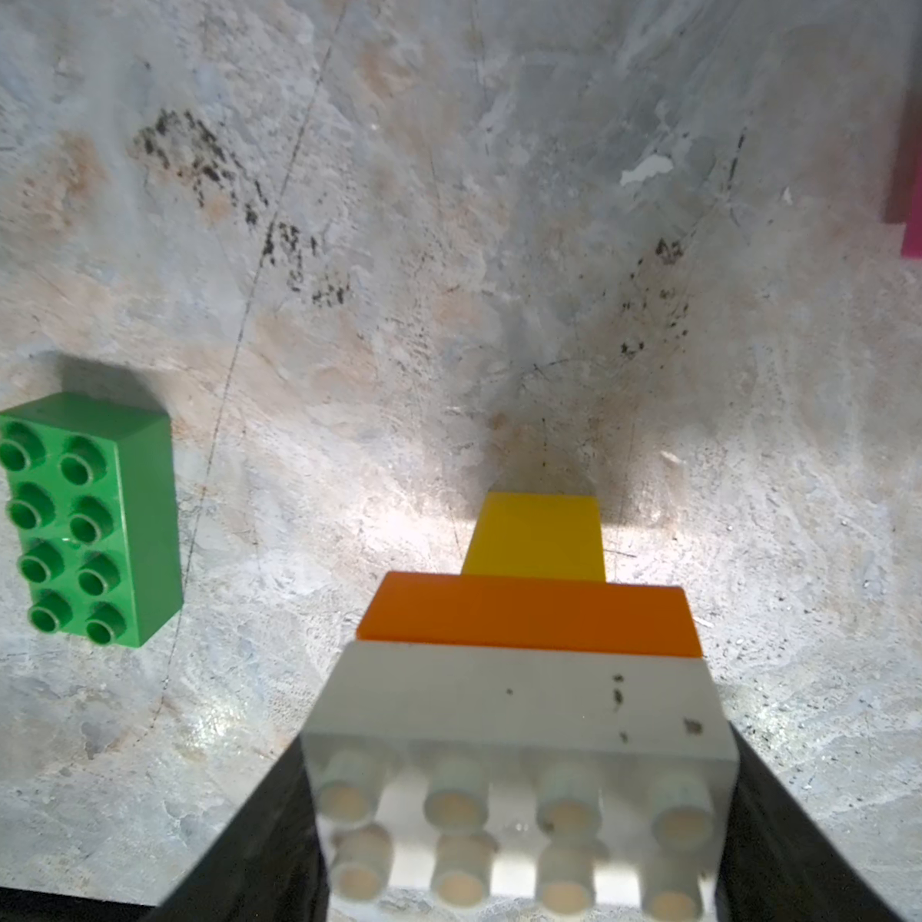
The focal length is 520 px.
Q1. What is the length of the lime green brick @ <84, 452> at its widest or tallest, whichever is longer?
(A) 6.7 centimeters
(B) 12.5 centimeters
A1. A

